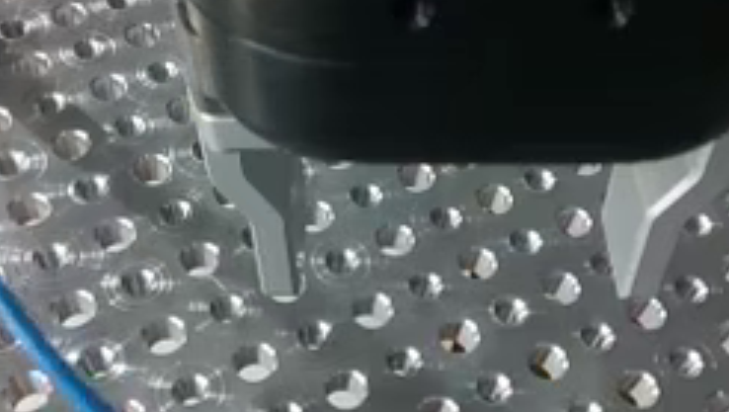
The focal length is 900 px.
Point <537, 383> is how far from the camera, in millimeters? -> Maybe 192 mm.
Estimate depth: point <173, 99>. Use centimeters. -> It's about 23.0 cm away.
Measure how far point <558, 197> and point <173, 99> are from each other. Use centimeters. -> Roughly 10.0 cm.
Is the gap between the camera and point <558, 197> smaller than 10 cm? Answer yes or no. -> No
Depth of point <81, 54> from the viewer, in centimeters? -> 23.7 cm from the camera.
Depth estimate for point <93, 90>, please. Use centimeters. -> Somewhere near 23.0 cm.
